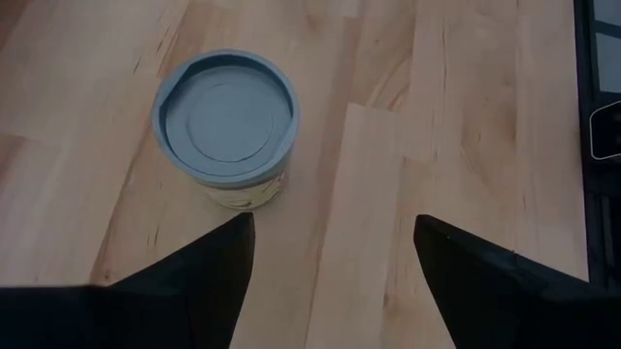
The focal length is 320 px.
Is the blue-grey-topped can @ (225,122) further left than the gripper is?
yes
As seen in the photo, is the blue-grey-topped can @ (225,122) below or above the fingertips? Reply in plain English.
The blue-grey-topped can @ (225,122) appears above the fingertips in the photo.
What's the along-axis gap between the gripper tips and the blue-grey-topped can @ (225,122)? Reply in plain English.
The axial distance from the jaws to the blue-grey-topped can @ (225,122) is 5.3 cm.
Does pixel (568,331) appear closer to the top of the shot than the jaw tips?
No.
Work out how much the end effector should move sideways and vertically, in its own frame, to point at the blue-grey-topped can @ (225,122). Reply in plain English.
To center the blue-grey-topped can @ (225,122) on the tool axis, the gripper moves 5.2 cm to the left and 2.9 cm up.
